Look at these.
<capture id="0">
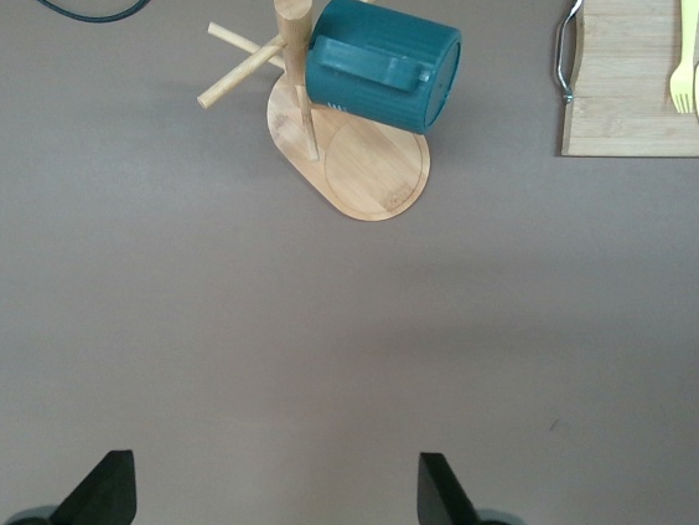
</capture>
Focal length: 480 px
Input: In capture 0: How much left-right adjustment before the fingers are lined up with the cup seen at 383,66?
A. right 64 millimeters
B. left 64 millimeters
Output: A. right 64 millimeters
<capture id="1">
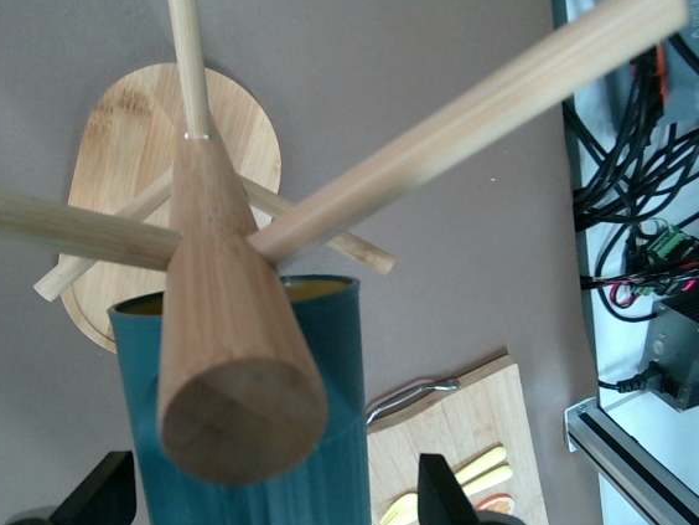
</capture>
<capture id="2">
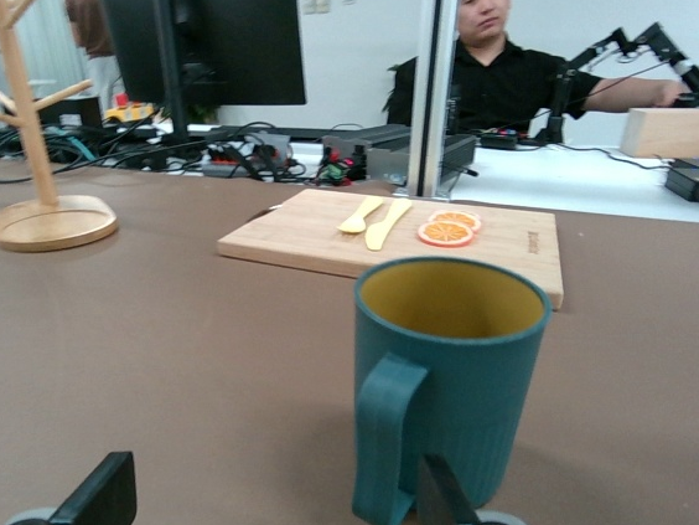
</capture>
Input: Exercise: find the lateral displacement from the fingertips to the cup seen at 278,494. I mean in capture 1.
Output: right 4 millimeters
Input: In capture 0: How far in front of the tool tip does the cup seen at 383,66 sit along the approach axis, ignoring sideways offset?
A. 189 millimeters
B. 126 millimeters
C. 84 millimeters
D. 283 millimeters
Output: A. 189 millimeters
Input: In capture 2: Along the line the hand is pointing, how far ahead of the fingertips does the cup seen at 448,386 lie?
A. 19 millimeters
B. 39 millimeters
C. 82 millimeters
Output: A. 19 millimeters
